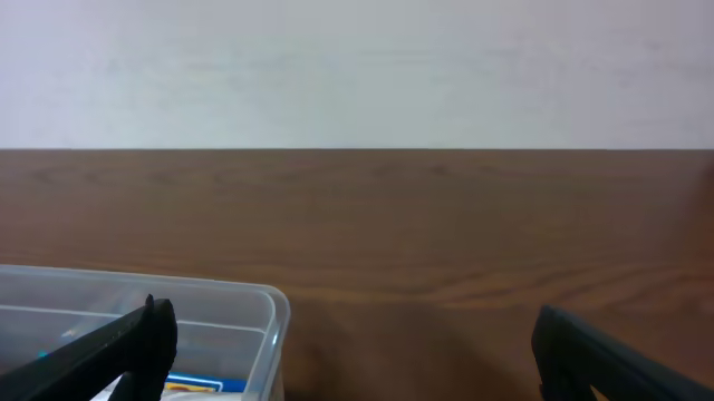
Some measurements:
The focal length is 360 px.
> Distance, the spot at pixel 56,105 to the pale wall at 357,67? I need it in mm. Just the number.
518
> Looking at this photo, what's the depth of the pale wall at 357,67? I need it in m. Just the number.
0.552
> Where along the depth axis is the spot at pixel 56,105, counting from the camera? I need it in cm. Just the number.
61.1
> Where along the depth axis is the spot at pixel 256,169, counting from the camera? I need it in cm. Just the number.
56.0
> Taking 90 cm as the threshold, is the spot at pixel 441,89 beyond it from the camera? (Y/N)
N
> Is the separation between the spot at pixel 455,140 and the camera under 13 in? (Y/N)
N
